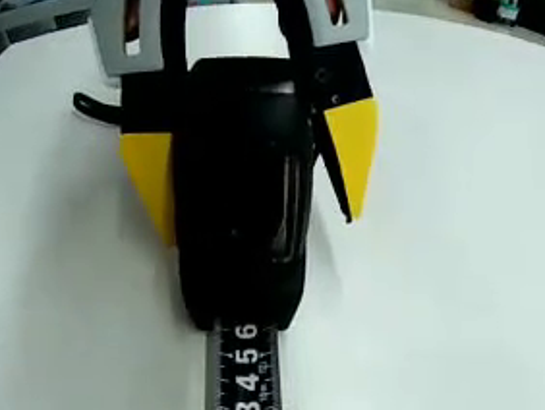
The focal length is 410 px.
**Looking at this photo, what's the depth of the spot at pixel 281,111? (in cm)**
12.0 cm

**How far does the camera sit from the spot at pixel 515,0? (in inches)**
140.0 in

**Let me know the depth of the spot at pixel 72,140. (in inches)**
10.1 in

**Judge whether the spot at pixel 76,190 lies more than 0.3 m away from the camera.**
no

